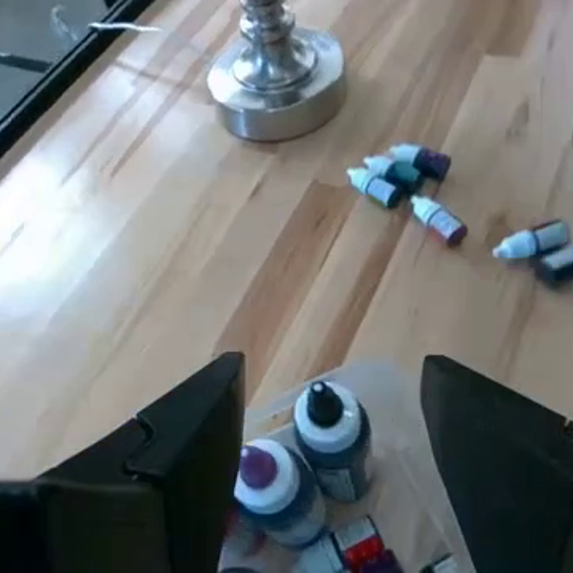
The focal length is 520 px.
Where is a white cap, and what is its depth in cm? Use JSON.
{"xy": [516, 247], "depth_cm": 34.4}
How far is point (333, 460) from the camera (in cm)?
21.9
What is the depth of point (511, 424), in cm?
7.4
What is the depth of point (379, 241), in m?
0.383
